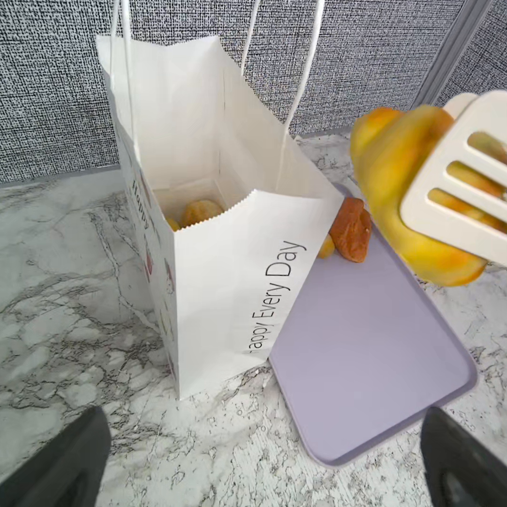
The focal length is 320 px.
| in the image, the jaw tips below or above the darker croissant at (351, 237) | below |
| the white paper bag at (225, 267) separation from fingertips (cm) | 12.1 |
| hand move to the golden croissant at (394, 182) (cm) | right 5.6; up 4.9; forward 6.6 |
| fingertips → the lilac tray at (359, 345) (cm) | 36.9 |
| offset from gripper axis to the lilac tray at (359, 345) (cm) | right 13.6; down 22.0 |
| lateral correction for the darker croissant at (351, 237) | right |
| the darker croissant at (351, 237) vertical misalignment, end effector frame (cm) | down 12.9 |
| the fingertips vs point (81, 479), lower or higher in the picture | higher |
